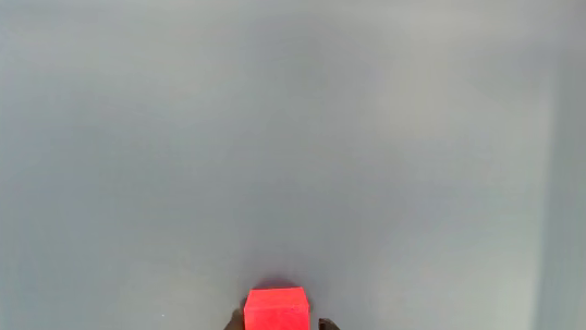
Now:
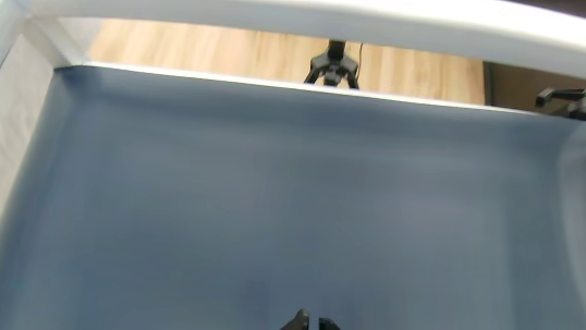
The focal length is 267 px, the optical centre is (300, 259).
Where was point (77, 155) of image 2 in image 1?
out of view
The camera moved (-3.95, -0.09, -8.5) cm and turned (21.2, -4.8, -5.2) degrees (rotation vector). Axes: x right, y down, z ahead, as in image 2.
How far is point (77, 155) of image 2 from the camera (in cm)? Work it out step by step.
Same point in image 1: out of view, so can't triangulate
Depth by eye ≈ 24.9 cm
